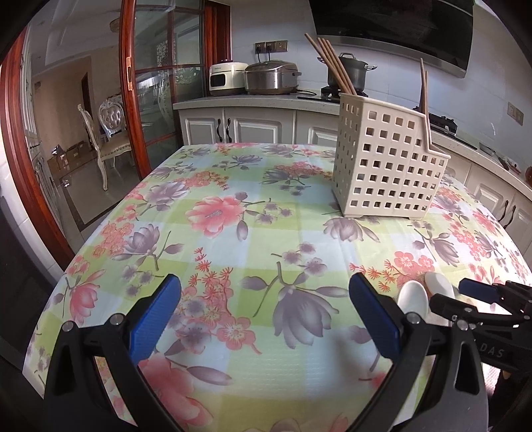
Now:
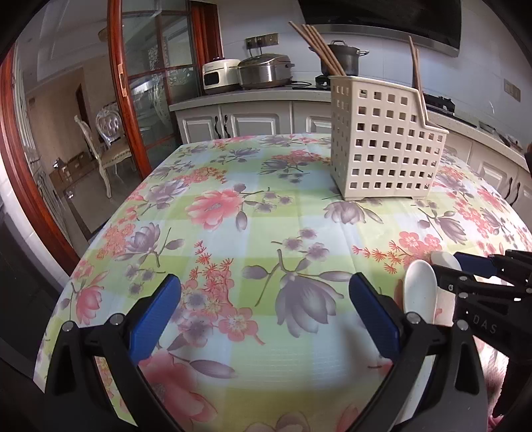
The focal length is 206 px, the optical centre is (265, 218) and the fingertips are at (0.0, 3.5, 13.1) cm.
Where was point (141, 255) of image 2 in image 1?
[139, 257]
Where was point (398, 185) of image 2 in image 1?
[397, 205]
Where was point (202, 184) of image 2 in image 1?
[203, 189]
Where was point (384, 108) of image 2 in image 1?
[391, 131]
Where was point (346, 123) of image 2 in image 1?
[353, 142]
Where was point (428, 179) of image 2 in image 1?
[426, 201]
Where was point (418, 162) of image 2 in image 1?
[418, 184]
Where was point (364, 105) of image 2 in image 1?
[373, 126]
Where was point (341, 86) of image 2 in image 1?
[351, 105]
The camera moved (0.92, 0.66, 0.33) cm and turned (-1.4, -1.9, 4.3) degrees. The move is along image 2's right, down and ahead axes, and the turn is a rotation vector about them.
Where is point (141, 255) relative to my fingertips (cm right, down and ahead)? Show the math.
Same point in image 1: (139, 257)
Lens distortion: noticeable, but triangulation still works here
Without the rotation = (139, 257) rotated by (1.4, 1.9, -4.3) degrees = (152, 260)
Parallax in x = 152 − 141 = 11 px
Pixels from centre = 152 − 265 = -113 px
Depth = (focal length × move right − pixels from centre × move ahead) / parallax = (206 × 0.92 − (-113) × 0.33) / 11 = (189.52 − (-37.29)) / 11 = 226.81 / 11 = 20.6 cm
Right of the camera ≈ -14.4 cm
Down from the camera ≈ 4.3 cm
From the fingertips = (right, down, depth) − fingertips = (-14.4, 4.3, 20.6) − (0.0, 3.5, 13.1) = (-14.4, 0.8, 7.5) cm
Between the fingers? no
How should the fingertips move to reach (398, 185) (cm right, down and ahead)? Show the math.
Same point in image 1: (397, 205)
Lens distortion: too large to triangulate
Estimated depth ≈ 22.4 cm
Right of the camera ≈ 17.4 cm
Down from the camera ≈ -4.4 cm
From the fingertips = (right, down, depth) − fingertips = (17.4, -4.4, 22.4) − (0.0, 3.5, 13.1) = (17.4, -7.9, 9.3) cm
Between the fingers? no
